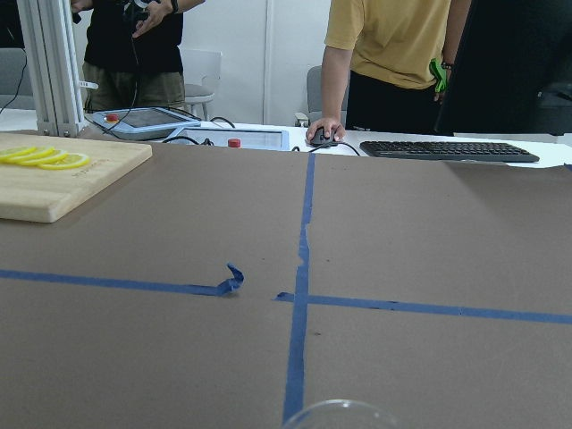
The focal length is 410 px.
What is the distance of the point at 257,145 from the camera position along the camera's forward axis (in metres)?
0.988

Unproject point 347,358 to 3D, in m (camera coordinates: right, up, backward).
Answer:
(0.036, -0.088, -0.248)

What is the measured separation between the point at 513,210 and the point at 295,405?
0.390m

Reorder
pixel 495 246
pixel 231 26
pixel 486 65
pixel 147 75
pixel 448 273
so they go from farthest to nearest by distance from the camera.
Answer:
1. pixel 231 26
2. pixel 147 75
3. pixel 486 65
4. pixel 495 246
5. pixel 448 273

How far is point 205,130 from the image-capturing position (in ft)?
3.586

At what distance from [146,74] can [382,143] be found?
99.7 cm

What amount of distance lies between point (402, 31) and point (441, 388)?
1.360m

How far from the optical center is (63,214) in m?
0.400

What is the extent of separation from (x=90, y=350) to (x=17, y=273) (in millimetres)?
118

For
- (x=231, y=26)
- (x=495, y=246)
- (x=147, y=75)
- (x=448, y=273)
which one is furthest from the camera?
(x=231, y=26)

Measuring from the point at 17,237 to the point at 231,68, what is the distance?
2264 millimetres

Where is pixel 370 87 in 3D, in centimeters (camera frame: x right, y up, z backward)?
(30.2, 45.6, -149.6)

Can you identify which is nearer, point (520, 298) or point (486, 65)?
point (520, 298)

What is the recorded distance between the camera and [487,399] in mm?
226

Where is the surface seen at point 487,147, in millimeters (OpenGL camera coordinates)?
(552, 182, -1138)

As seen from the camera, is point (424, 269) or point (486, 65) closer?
point (424, 269)

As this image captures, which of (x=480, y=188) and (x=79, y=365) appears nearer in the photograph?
(x=79, y=365)

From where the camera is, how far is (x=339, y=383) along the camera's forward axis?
0.754 ft

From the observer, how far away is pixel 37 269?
0.318m

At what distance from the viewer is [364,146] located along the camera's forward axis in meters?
1.097

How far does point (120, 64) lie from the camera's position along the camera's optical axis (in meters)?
1.562

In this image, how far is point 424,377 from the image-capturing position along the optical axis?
0.238m

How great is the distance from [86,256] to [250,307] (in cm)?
15.2
